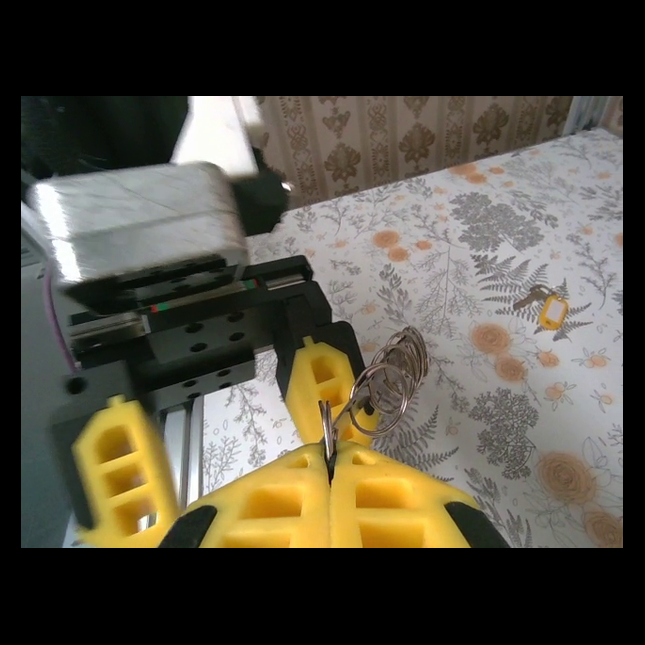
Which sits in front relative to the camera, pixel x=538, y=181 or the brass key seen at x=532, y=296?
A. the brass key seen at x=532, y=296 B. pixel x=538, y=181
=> A.
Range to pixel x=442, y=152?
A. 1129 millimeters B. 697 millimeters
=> B.
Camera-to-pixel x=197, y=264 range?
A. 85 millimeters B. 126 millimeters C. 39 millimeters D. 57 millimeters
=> A.
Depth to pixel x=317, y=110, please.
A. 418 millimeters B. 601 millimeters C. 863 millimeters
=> B.
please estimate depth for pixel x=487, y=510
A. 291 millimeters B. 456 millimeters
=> A.
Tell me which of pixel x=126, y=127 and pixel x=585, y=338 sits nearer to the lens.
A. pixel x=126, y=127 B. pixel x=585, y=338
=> A.
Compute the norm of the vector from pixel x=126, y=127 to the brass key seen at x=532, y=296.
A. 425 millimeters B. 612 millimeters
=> A.
